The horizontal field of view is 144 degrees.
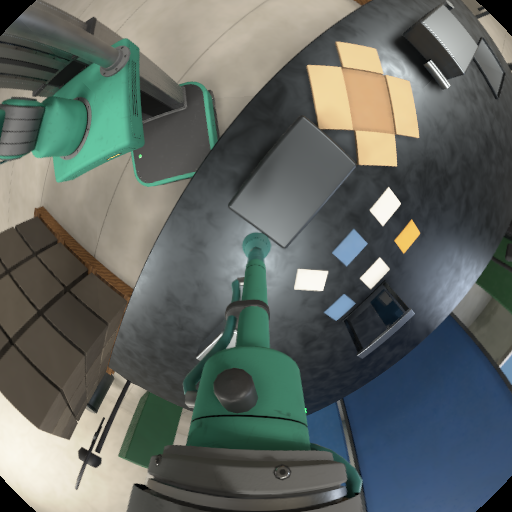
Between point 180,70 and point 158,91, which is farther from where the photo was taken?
point 180,70

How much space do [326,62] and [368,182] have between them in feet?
0.991

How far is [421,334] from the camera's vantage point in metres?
0.604

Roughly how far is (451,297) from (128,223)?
1.969 meters

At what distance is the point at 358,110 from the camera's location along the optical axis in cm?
32.8

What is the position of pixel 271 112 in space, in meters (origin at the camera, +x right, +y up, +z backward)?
(0.032, 0.297, -0.348)

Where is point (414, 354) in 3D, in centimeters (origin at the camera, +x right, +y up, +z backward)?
(171.1, -106.4, -154.1)

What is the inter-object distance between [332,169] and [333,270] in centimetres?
26.2

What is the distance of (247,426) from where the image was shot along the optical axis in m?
0.043

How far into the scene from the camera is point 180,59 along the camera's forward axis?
2.759 feet

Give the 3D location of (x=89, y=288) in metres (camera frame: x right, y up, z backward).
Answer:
(-1.331, -0.260, -1.229)

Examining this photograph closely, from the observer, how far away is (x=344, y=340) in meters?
0.596

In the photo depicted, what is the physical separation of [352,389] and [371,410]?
1537 millimetres

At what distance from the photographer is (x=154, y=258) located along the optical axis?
1.611 ft

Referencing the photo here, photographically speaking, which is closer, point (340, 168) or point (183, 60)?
point (340, 168)

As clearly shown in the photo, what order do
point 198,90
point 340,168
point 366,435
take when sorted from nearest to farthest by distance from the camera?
point 340,168 < point 198,90 < point 366,435

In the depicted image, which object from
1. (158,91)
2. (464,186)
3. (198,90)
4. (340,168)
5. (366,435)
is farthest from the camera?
(366,435)

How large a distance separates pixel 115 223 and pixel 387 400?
10.131 feet

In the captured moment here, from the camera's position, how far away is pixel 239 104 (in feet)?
3.291

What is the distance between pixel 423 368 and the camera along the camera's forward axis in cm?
134.3

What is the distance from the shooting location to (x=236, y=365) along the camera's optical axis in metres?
0.065

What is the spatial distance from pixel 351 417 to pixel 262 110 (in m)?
2.755
